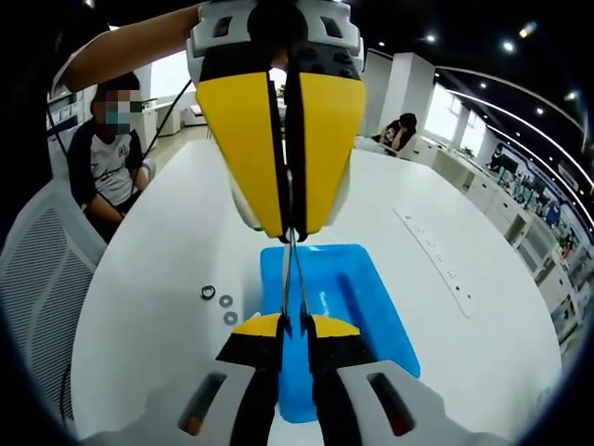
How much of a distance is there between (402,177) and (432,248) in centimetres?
36.8

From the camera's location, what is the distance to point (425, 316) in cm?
21.1

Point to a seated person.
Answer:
(107, 158)

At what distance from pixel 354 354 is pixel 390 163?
2.622 ft

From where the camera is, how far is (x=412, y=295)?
0.24 metres

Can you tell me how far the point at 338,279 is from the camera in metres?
0.24

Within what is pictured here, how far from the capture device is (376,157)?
750mm

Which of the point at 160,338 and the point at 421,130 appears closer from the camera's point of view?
the point at 160,338

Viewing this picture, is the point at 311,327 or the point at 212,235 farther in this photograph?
the point at 212,235

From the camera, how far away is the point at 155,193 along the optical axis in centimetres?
33.5

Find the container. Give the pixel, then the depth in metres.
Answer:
[367, 301], 0.197 metres

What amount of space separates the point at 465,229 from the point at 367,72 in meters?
4.49

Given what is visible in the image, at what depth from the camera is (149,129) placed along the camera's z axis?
2266mm

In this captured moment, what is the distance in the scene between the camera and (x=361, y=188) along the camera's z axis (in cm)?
47.4

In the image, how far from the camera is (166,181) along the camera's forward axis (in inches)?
14.80

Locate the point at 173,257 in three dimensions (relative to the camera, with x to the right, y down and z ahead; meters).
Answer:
(-0.174, 0.042, 0.229)

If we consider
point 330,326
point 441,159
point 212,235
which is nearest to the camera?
point 330,326

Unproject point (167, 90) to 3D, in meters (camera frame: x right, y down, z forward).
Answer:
(-2.927, -3.034, 2.821)

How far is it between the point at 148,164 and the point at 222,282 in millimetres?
983
